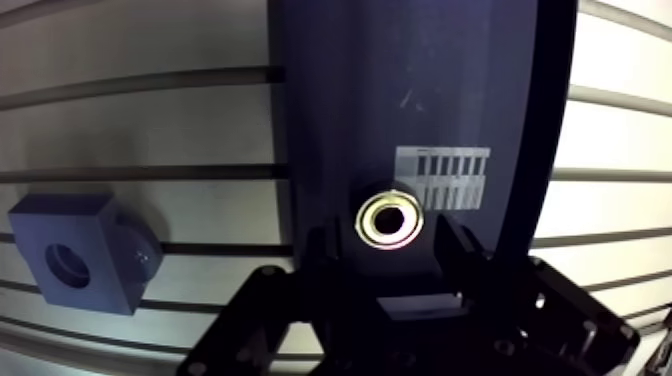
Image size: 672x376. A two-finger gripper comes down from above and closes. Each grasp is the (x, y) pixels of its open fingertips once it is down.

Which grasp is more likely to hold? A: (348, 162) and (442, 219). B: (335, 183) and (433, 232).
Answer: B

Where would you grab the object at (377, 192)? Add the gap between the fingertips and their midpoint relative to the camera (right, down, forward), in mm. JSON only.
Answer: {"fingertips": [[343, 197], [425, 225]], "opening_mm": 48, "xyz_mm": [33, 10, 195]}

